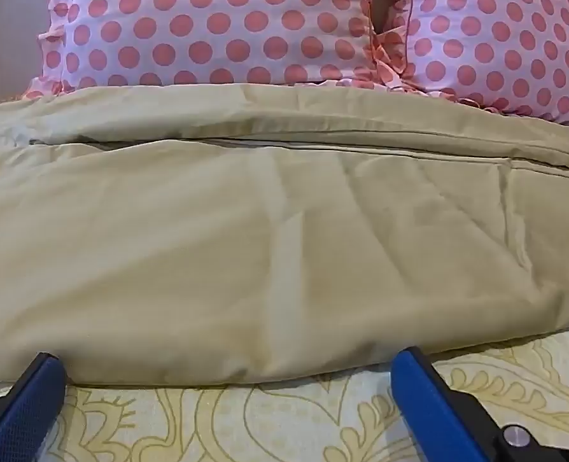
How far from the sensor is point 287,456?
0.301ft

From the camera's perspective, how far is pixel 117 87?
41.6cm

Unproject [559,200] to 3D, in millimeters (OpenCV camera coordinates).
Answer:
(206, -24, 239)

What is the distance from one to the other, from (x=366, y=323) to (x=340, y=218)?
8.0cm

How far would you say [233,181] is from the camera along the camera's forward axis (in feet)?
0.727

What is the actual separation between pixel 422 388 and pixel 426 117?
0.276 meters

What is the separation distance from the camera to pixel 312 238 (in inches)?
6.98

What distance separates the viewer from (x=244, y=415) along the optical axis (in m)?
0.102

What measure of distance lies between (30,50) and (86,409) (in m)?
0.661

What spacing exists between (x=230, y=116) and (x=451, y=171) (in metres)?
0.163

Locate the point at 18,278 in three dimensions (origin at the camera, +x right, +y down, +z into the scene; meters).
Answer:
(-0.105, 0.018, 0.130)

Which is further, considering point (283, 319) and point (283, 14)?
point (283, 14)

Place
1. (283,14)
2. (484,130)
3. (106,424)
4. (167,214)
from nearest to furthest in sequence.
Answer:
(106,424) → (167,214) → (484,130) → (283,14)

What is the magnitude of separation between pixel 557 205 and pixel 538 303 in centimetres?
14.6

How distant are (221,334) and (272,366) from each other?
0.064ft

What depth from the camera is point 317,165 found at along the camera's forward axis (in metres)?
0.248

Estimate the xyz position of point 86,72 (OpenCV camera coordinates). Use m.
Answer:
(-0.248, -0.209, 0.432)

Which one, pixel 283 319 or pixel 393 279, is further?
pixel 393 279

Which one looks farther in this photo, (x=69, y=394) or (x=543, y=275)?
(x=543, y=275)

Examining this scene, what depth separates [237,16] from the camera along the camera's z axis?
1.377 feet

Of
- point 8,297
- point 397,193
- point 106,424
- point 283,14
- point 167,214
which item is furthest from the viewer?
point 283,14

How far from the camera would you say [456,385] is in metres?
0.113

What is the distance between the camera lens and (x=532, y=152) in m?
0.294
